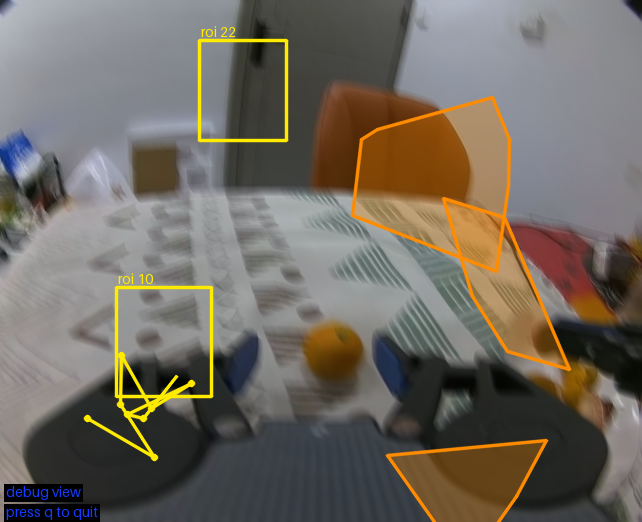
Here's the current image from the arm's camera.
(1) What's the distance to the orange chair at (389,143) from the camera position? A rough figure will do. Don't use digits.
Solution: Sixty-eight centimetres
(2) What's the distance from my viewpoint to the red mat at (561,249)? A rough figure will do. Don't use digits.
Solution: Forty-eight centimetres
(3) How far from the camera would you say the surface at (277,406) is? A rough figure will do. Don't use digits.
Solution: Seventeen centimetres
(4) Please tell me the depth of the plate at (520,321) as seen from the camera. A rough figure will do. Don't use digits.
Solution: Twenty-one centimetres
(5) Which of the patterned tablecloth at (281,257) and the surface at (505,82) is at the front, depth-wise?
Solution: The patterned tablecloth at (281,257)
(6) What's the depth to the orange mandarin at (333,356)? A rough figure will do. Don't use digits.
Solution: Eighteen centimetres
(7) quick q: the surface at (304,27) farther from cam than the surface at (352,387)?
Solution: Yes
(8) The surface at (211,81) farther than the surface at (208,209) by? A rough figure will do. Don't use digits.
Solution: Eighty-four centimetres
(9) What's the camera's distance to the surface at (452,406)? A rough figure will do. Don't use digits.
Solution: Eighteen centimetres
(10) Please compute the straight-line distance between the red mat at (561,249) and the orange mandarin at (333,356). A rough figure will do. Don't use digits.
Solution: Sixty centimetres
